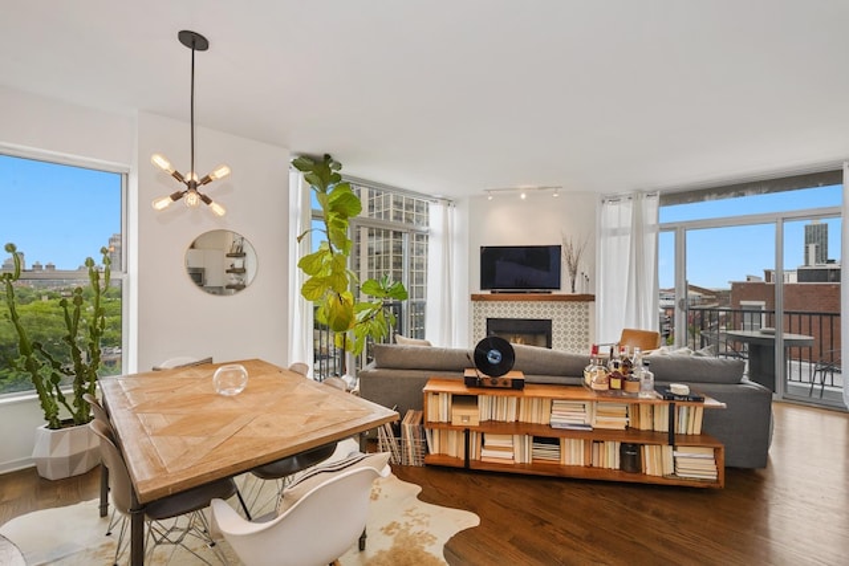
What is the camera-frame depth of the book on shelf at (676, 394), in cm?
241.2
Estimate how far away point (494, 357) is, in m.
2.672
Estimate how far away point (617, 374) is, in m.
2.580
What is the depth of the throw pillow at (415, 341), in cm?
344.3
